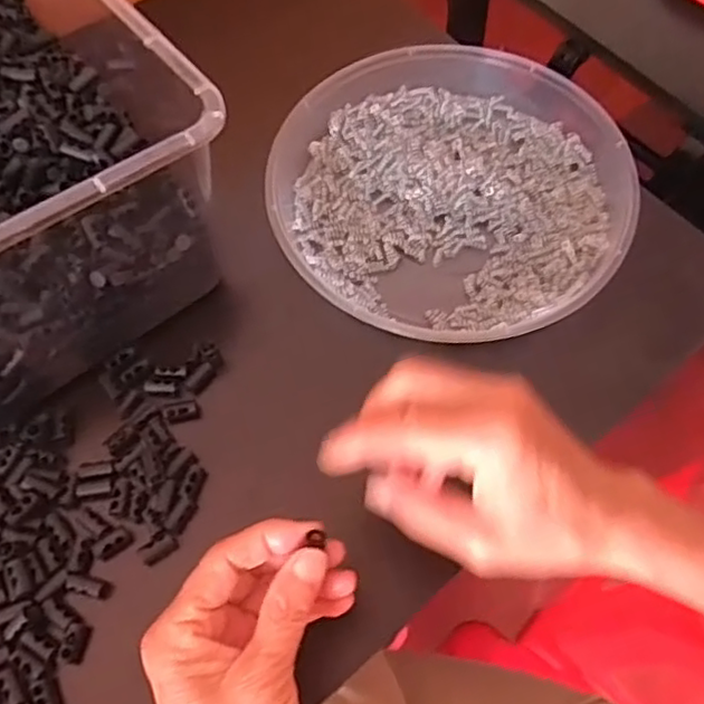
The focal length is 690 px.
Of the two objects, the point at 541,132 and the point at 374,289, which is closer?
the point at 374,289

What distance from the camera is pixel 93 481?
1.290 ft

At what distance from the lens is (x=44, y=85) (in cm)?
42.4

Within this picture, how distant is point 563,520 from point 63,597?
25.7 centimetres

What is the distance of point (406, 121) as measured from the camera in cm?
49.8

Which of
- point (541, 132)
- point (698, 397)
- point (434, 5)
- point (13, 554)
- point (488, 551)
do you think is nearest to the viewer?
point (488, 551)

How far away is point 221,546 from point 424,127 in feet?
1.093

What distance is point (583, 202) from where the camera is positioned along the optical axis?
0.452 metres

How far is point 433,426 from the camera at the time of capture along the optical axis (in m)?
0.278

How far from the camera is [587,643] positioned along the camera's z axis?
0.866m

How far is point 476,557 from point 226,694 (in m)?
0.108

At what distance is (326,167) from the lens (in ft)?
1.586

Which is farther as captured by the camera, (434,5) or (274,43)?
(434,5)

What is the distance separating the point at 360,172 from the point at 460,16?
324 millimetres

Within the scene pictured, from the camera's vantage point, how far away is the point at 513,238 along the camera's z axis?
0.449 metres

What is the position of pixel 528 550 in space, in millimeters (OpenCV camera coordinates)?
(71, 79, 273)

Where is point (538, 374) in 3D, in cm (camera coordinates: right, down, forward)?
(11.0, 1.3, 39.8)

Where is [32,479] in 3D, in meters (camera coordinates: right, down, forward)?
(-0.169, 0.068, 0.390)

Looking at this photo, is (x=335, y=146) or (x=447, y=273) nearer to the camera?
(x=447, y=273)

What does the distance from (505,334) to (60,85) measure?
0.992 ft

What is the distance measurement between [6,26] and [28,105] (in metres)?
0.079

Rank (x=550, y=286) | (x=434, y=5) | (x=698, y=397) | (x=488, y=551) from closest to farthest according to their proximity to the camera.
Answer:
(x=488, y=551) → (x=550, y=286) → (x=434, y=5) → (x=698, y=397)

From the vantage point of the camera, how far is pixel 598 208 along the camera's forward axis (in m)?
0.448
